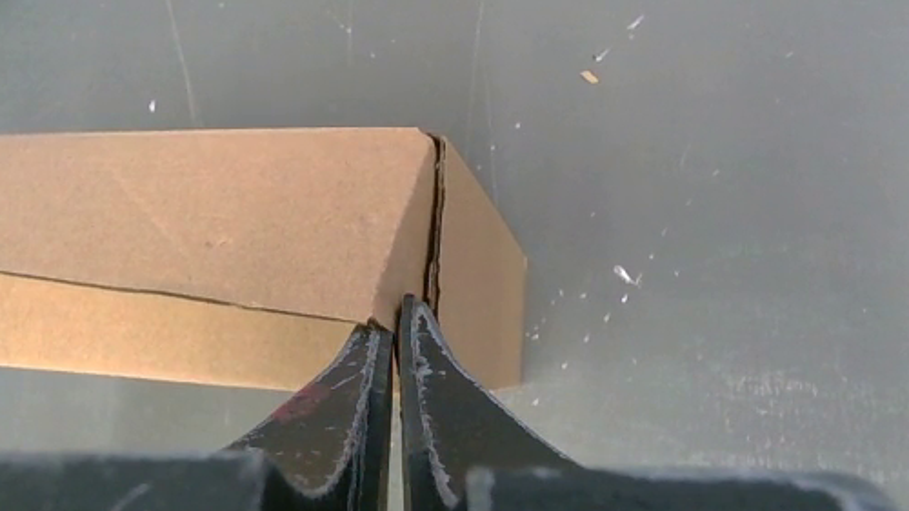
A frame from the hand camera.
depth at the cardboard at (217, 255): 16.9 cm
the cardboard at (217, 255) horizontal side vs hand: left
